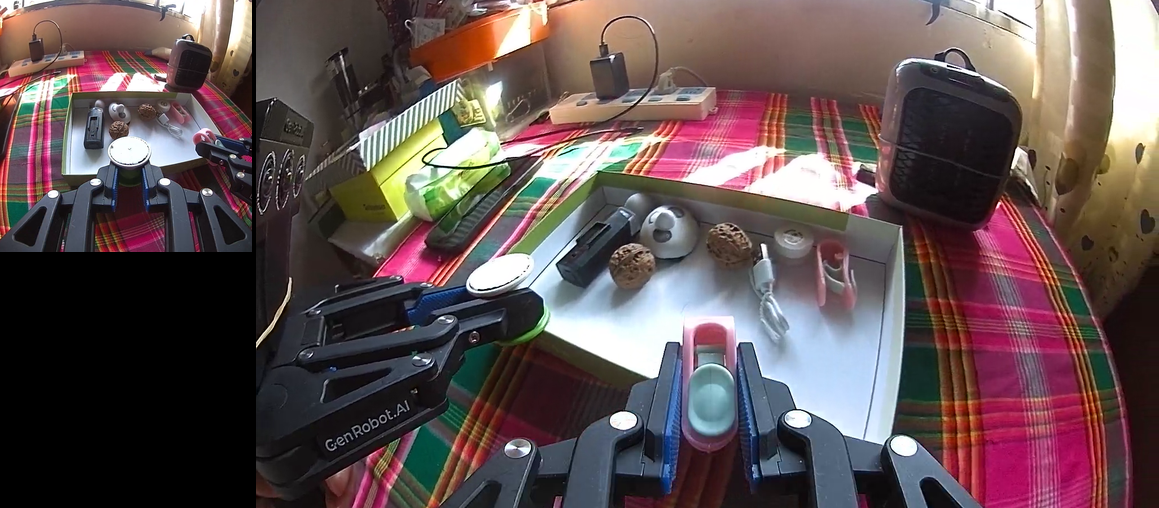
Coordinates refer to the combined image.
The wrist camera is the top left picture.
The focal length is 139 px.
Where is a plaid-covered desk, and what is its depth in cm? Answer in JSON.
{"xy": [23, 146], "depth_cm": 16.9}
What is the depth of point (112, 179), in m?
0.081
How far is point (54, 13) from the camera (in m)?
0.343
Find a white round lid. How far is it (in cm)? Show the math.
Position in the image: (129, 151)
Endpoints: (107, 153), (150, 153)
Apparent span = 150 - 107 = 43 px
Physical span ≈ 3.3 cm
Distance from the camera = focal length * physical span / apparent span = 139 * 3.3 / 43 = 10.7 cm
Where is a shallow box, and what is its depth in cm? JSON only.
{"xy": [66, 137], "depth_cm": 16.4}
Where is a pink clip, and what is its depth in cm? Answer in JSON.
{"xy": [202, 135], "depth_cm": 14.3}
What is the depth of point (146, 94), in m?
0.253
